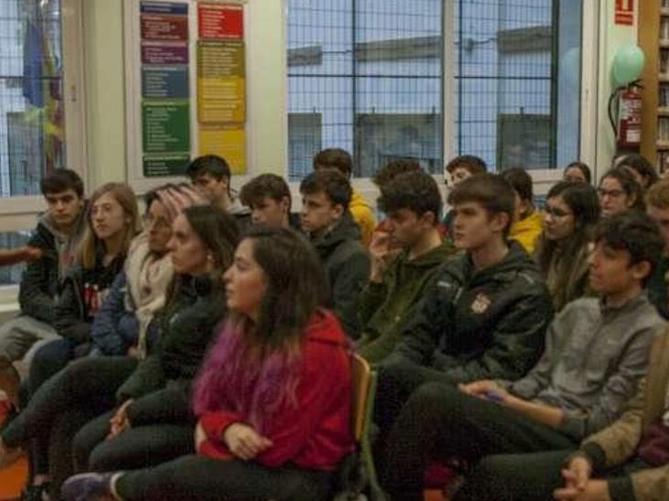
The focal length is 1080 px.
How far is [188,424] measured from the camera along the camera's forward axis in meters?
3.01

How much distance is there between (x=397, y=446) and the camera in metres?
2.71

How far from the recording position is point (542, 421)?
2.66 metres

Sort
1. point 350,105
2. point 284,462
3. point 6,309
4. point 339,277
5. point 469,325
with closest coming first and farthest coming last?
point 284,462, point 469,325, point 339,277, point 6,309, point 350,105

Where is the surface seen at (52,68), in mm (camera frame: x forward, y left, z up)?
(5194, 1344, 872)

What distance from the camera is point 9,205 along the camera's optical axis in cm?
506

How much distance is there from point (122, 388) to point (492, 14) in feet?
14.0

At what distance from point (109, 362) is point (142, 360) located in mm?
136

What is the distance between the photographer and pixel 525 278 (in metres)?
3.02

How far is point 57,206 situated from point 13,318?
588mm

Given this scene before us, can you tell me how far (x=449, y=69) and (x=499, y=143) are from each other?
2.16ft

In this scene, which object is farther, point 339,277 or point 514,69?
point 514,69

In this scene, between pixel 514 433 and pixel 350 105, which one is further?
pixel 350 105

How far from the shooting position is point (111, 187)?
4.11m

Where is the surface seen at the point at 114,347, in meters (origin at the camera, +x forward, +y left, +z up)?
(3.69, 0.75, -0.33)

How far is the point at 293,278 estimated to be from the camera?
8.50ft

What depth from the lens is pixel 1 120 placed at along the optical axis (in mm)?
5107

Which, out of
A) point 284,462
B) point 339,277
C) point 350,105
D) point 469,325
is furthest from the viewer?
point 350,105

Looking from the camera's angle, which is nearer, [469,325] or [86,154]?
[469,325]

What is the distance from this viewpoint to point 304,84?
5.92 metres

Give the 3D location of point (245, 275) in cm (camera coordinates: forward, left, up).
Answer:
(262, 21, -6)

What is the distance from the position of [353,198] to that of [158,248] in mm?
1396

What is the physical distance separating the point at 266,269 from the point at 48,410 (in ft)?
3.64
